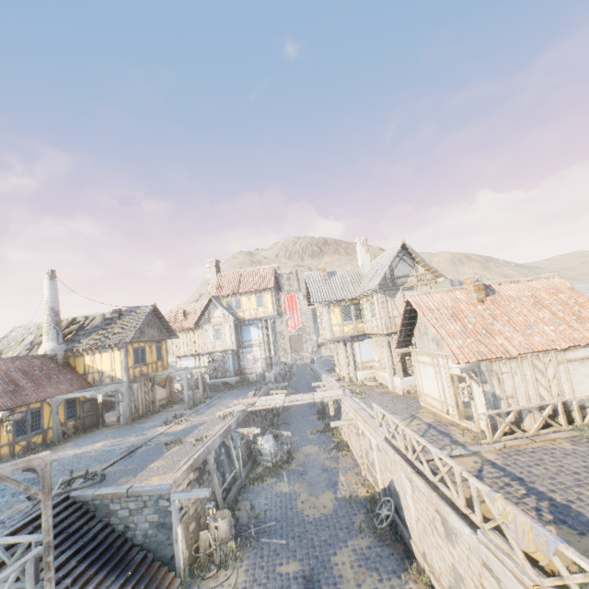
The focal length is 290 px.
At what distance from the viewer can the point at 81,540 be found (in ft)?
33.1

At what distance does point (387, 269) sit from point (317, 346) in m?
49.2

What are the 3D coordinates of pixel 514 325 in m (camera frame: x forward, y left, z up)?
(12.30, -9.21, -1.29)

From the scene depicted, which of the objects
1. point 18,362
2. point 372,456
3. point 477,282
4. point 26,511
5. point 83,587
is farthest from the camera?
point 18,362

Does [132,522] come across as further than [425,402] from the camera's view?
No

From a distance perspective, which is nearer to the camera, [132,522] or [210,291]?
[132,522]

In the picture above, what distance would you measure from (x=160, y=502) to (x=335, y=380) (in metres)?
17.7

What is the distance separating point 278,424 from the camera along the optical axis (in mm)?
26844

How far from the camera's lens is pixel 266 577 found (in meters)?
10.2

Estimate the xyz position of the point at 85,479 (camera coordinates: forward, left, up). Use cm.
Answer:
(1184, 841, -745)

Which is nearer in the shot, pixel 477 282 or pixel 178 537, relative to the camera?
pixel 178 537

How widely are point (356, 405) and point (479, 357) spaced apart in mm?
8317

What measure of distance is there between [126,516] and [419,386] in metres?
14.7

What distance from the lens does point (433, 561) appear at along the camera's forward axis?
29.8 feet

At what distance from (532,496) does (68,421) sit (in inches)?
987

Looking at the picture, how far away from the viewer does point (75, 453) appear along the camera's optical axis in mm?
16266

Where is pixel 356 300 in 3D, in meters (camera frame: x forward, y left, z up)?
(24.45, -5.16, -0.50)

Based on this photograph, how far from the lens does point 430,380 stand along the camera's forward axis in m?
15.1

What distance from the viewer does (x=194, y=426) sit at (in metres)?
18.3

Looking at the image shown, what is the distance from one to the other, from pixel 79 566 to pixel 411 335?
53.5 ft

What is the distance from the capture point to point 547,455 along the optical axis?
370 inches

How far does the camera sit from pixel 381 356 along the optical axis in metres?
22.5

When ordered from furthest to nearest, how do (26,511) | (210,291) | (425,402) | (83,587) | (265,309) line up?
(210,291)
(265,309)
(425,402)
(26,511)
(83,587)
